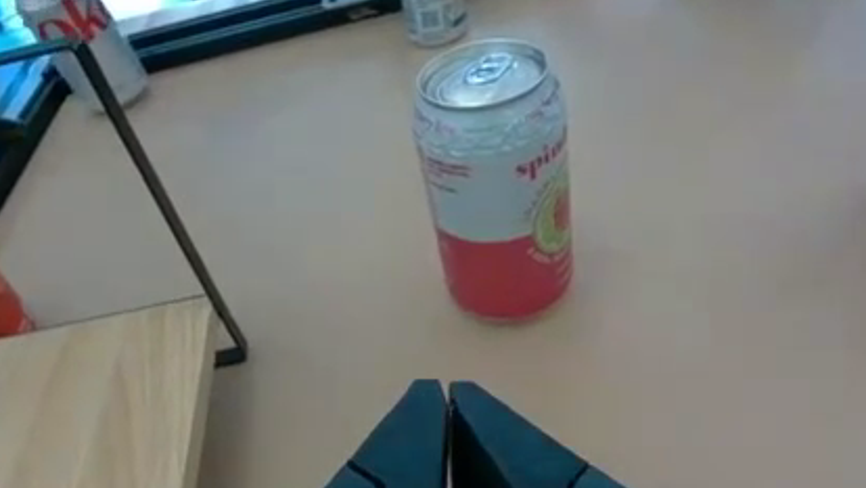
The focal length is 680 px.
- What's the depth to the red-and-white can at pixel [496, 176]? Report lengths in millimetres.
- 277 millimetres, roughly.
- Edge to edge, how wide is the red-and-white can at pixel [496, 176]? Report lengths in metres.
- 0.06 metres
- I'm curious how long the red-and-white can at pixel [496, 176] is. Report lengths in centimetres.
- It measures roughly 13 centimetres.
